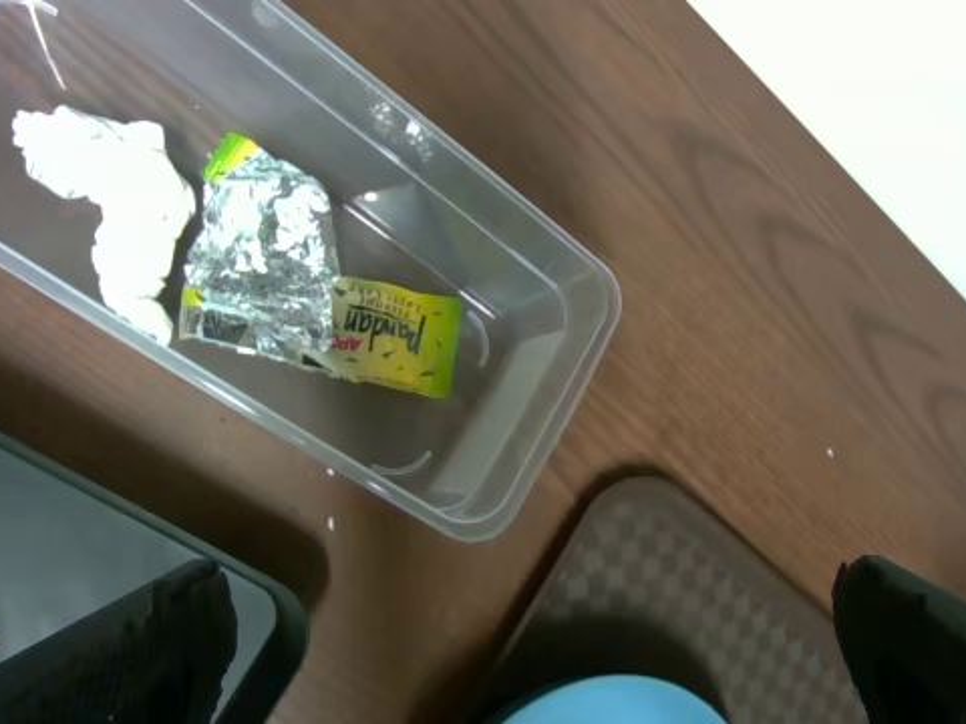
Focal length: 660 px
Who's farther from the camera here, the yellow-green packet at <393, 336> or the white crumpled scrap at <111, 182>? The yellow-green packet is deeper.
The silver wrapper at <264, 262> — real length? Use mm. Around 87 mm, longest side.
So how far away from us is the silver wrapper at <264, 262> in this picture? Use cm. It's about 29.8 cm away.
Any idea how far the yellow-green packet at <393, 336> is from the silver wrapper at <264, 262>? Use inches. I'd say 2.8 in.
